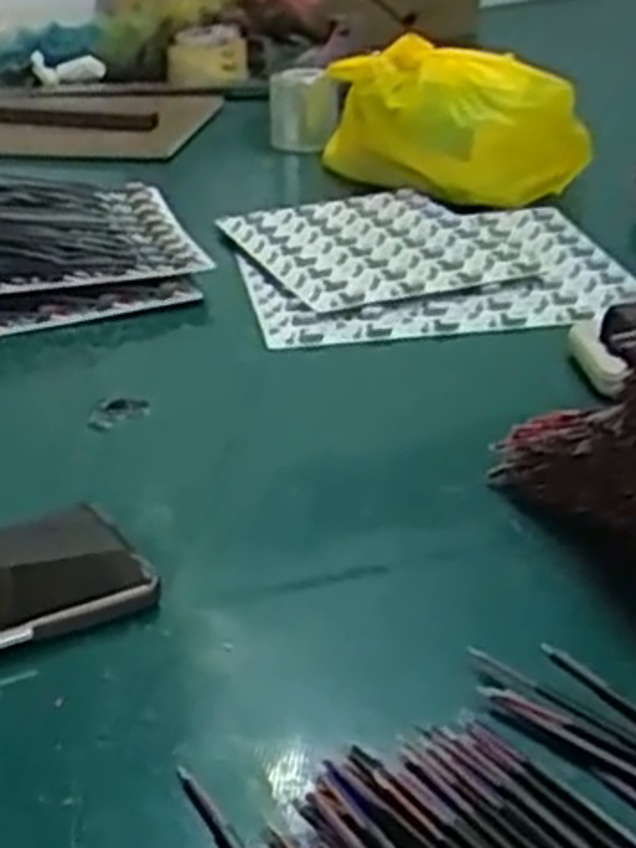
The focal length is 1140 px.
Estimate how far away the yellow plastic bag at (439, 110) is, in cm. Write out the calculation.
Opposite edges: (326, 73), (589, 130)
Real size ≈ 20.9 cm
Size in the image = √((589 - 326)² + (130 - 73)²) = 269 px
Depth = focal length · real size / size in the image = 1140 · 20.9 / 269 = 88.6 cm
